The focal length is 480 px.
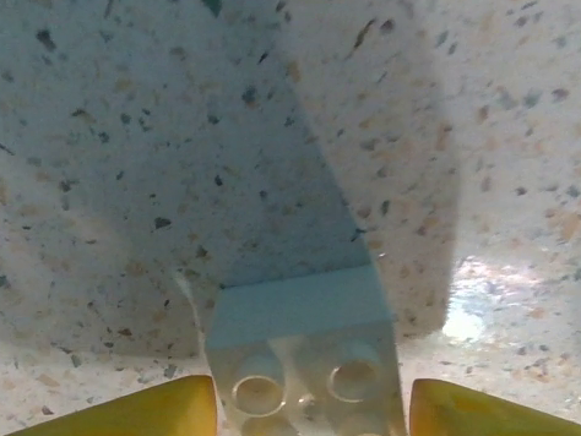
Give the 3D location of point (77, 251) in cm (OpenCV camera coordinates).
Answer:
(-4.1, 0.6, 9.2)

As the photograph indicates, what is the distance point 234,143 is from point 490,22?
0.047m

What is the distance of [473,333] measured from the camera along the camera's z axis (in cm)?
9.9

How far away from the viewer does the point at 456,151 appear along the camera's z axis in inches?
3.32

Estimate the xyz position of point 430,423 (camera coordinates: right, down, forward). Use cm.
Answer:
(2.3, 3.3, 7.6)

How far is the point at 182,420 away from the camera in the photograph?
2.84 inches

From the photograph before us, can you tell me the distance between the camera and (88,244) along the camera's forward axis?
91 millimetres

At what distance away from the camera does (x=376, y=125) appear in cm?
8.3

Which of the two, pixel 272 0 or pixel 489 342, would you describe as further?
pixel 489 342

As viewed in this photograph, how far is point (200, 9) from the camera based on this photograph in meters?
0.076

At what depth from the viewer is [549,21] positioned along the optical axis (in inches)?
3.00

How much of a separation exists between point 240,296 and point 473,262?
4.6 cm

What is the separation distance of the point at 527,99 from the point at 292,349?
2.32 inches

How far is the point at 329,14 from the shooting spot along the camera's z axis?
0.250 ft

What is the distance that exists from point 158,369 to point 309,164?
0.181 ft

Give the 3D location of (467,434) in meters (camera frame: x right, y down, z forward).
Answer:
(0.025, 0.031, 0.065)

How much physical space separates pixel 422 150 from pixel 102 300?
0.068 metres

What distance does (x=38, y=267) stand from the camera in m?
0.093

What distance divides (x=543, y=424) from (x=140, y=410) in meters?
0.061
